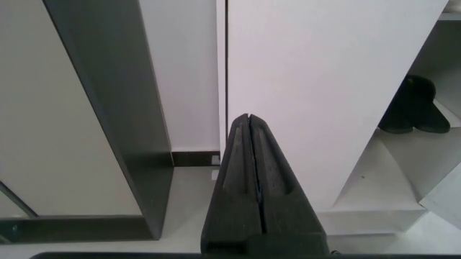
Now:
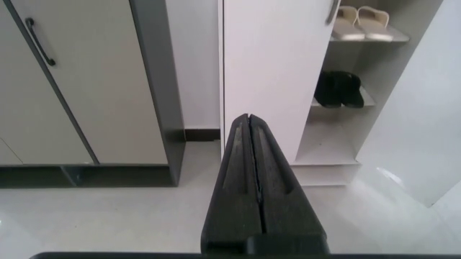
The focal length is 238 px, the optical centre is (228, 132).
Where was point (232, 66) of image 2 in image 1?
[242, 69]
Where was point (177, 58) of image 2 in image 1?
[156, 56]
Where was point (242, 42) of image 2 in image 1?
[264, 19]
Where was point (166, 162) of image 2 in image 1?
[137, 210]
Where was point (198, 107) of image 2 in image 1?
[189, 124]
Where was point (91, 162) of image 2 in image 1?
[25, 216]
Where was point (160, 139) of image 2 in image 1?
[125, 185]
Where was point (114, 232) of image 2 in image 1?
out of view
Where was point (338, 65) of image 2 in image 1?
hidden
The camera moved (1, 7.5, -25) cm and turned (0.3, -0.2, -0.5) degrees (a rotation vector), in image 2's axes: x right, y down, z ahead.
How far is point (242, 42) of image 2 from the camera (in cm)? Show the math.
Same point in image 1: (264, 19)
Lens distortion: small
Without the rotation = (264, 19) rotated by (-0.3, 0.2, 0.5) degrees = (266, 21)
Shift in x = 266 - 242 = 24 px
Pixels from centre = 266 - 228 = 38 px
Depth = (focal length * move right - pixels from centre * move ahead) / shift = (238 * 1 - 38 * (-25)) / 24 = (238 - (-950)) / 24 = 1188 / 24 = 49.5 cm
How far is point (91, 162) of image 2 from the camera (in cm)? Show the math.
Same point in image 1: (25, 216)
Lens distortion: small
Without the rotation = (25, 216) rotated by (-0.3, 0.2, 0.5) degrees = (25, 215)
Shift in x = 25 - 91 = -66 px
Pixels from centre = 25 - 228 = -203 px
Depth = (focal length * move right - pixels from centre * move ahead) / shift = (238 * 1 - (-203) * (-25)) / (-66) = (238 - 5075) / (-66) = -4837 / (-66) = 73.3 cm
